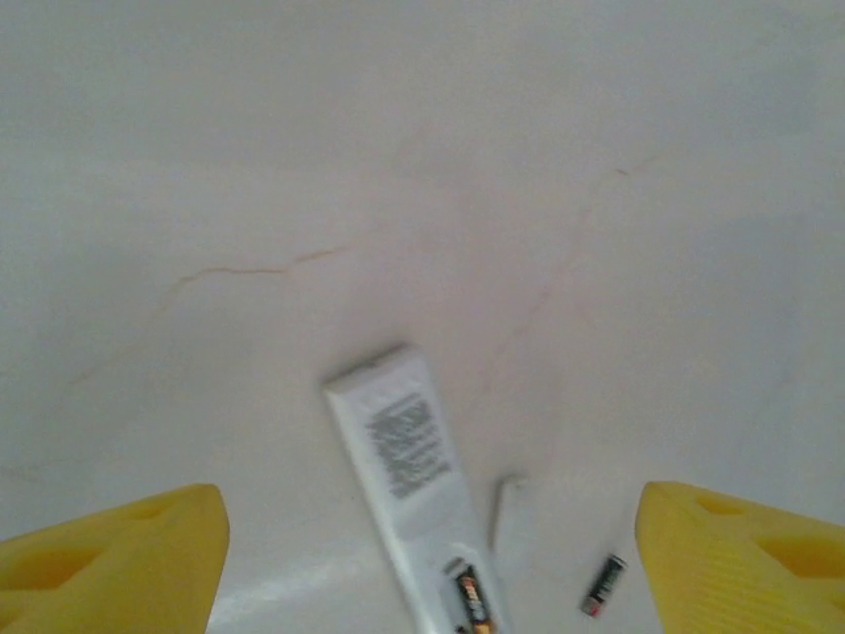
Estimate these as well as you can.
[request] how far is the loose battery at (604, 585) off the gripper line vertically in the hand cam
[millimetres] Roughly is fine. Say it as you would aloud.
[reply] down: two hundred thirty-three millimetres
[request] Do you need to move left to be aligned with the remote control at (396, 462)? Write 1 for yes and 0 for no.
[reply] 1
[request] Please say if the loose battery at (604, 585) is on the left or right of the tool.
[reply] right
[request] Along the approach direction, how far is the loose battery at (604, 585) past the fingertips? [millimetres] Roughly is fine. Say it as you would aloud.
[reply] one hundred fifty-nine millimetres
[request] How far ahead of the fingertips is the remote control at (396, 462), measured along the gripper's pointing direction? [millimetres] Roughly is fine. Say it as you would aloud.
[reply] one hundred thirteen millimetres
